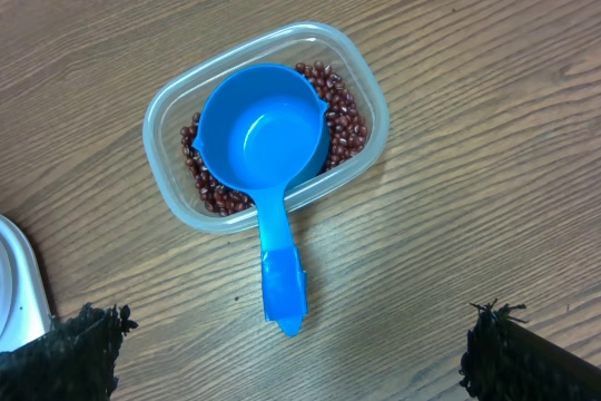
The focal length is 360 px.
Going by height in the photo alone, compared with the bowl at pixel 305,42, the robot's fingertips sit lower.
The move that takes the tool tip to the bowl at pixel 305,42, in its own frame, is 0.004 m right, 0.066 m up and 0.210 m forward.
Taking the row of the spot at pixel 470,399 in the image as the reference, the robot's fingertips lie above it.
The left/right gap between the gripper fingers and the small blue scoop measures 0.031 m left.
